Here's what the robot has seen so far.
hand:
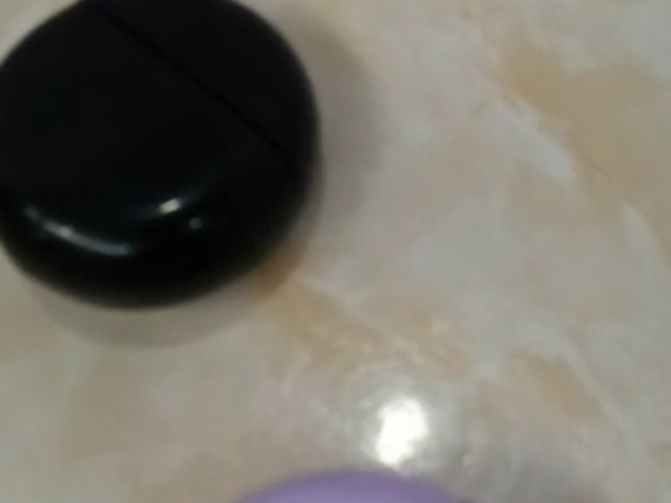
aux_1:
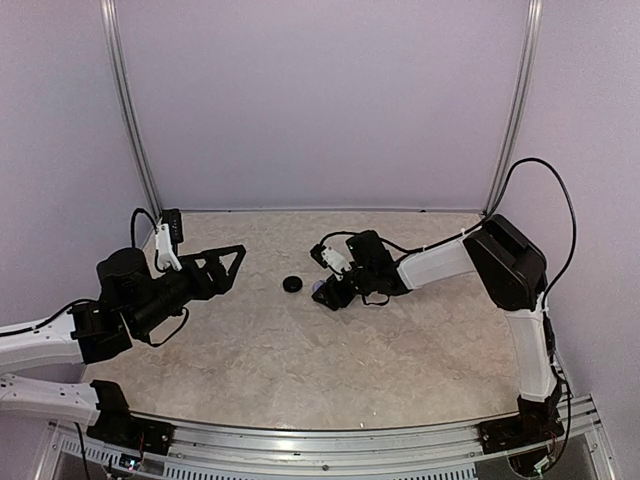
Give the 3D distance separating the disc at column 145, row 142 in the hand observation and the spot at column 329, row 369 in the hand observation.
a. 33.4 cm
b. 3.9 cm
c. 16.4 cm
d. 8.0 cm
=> b.
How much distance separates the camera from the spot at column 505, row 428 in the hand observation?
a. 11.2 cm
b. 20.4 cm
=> a.
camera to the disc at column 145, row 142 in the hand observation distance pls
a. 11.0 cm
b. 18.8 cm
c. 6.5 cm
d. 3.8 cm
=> a.
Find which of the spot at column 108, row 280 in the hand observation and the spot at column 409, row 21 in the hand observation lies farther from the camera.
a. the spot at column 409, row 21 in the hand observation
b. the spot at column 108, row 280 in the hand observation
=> a.
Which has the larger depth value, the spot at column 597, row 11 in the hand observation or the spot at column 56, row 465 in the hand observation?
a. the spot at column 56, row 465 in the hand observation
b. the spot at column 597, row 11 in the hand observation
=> b.
